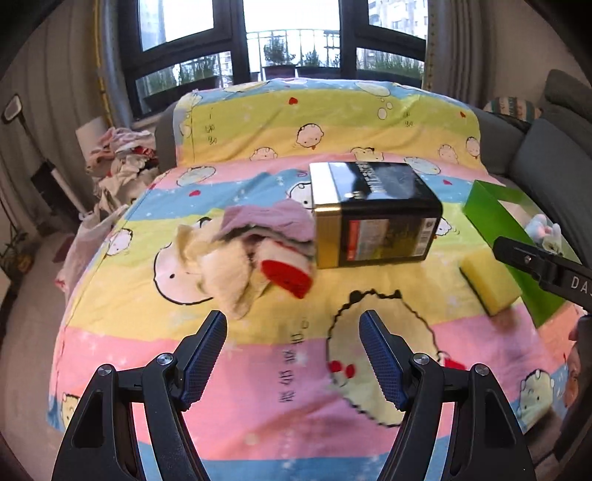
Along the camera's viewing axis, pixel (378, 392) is 0.17 m out.
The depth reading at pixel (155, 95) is 0.90 m.
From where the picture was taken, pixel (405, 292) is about 0.25 m away.
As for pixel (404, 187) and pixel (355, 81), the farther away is pixel (355, 81).
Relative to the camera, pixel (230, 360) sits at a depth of 0.21 m.
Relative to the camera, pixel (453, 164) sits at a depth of 0.53 m.
